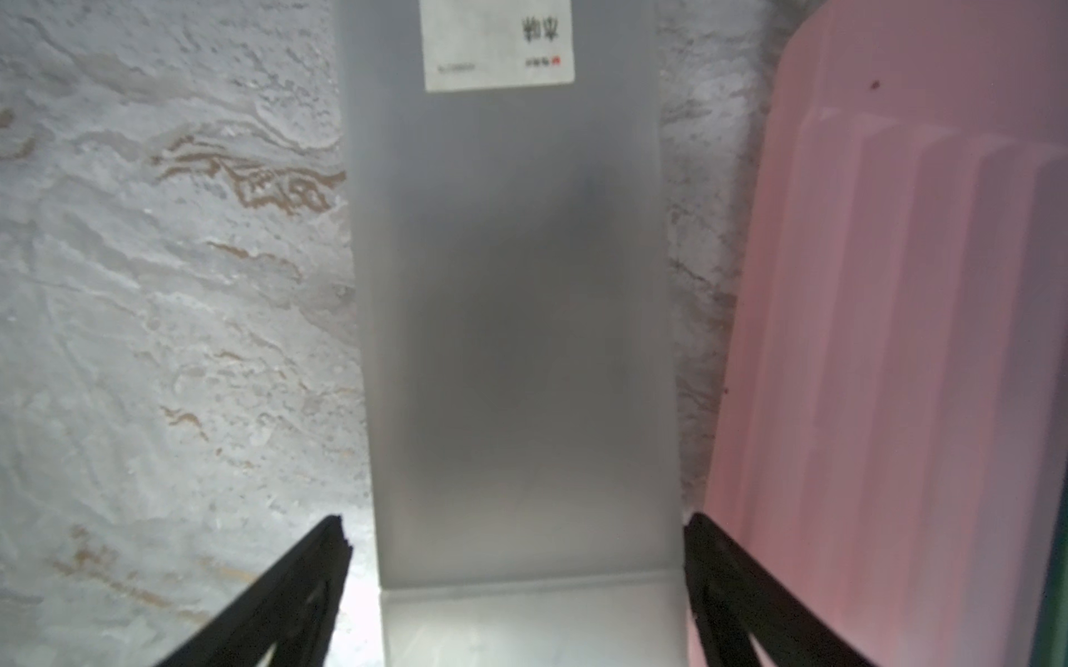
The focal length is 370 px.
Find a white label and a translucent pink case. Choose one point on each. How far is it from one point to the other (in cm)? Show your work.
White label: pixel (500, 43), depth: about 8.7 cm
Translucent pink case: pixel (895, 347), depth: about 9.5 cm
Offset across the image: about 12.1 cm
Depth offset = 9.5 - 8.7 = 0.8 cm
Total distance = sqrt(offset across the image^2 + depth offset^2) = sqrt(12.1^2 + 0.8^2) = 12.1 cm
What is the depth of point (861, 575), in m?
0.103
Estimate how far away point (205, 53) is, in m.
0.102
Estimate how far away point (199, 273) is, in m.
0.104
